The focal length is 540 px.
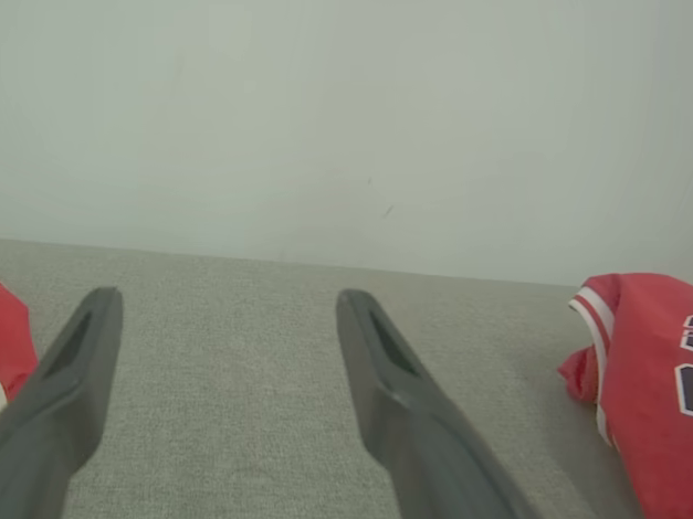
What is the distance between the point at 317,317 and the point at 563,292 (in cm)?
28.8

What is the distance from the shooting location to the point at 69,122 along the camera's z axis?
1.788ft

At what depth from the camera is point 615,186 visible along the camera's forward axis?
0.77 m

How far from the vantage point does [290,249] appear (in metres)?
0.68

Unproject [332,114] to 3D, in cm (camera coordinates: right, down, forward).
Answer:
(-1.8, -16.5, 62.8)

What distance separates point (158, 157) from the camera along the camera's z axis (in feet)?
1.93

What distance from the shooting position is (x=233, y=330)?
35.1cm

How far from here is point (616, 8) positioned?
67.4cm

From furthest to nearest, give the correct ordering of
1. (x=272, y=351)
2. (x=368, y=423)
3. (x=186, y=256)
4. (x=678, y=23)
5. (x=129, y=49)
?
(x=678, y=23) → (x=129, y=49) → (x=186, y=256) → (x=272, y=351) → (x=368, y=423)

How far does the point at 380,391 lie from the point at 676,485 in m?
0.23

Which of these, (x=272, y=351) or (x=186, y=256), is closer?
(x=272, y=351)

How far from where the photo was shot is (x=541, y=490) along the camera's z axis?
0.29m

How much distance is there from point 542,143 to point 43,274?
1.936 feet

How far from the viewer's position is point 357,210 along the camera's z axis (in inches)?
26.85

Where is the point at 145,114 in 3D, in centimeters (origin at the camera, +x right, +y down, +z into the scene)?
(-22.0, -16.4, 56.7)

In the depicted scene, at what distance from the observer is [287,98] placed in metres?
0.61

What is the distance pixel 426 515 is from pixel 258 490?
18.8cm

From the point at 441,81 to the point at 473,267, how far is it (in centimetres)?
24.4

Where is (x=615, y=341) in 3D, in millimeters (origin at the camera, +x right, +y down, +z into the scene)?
(140, 45, 323)

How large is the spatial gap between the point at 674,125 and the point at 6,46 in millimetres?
783

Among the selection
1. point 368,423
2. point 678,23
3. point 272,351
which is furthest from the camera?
point 678,23

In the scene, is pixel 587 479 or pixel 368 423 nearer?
pixel 368 423

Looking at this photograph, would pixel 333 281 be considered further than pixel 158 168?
No
